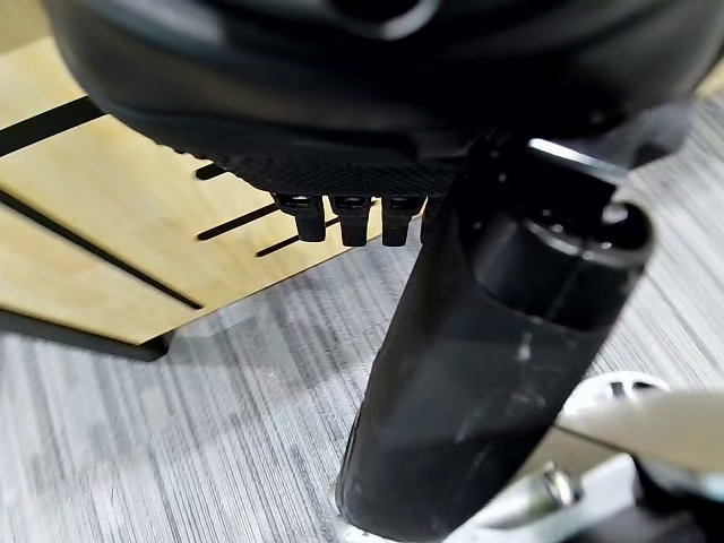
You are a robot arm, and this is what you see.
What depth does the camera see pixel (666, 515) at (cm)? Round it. 11 cm
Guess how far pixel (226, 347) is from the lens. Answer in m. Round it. 0.64 m
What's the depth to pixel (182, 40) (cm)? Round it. 4 cm
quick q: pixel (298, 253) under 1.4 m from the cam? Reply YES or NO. YES
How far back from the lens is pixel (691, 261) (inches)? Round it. 27 in
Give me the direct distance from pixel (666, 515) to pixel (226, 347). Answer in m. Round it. 0.65 m
